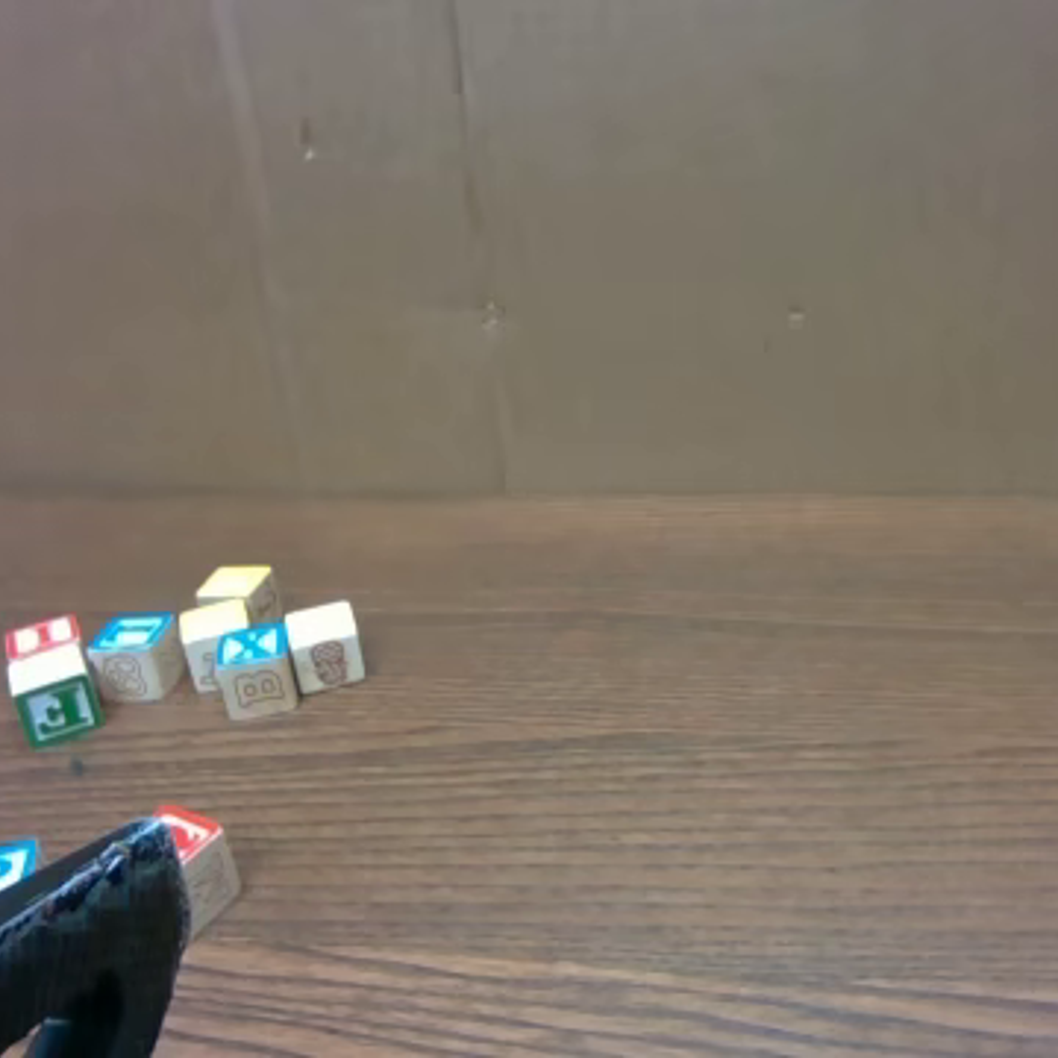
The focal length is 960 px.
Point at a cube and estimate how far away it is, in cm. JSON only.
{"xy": [133, 650], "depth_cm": 43.8}
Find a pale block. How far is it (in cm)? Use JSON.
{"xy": [218, 618], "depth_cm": 45.7}
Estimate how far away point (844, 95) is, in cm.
51.7
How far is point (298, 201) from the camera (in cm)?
58.3
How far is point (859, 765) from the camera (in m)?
0.38
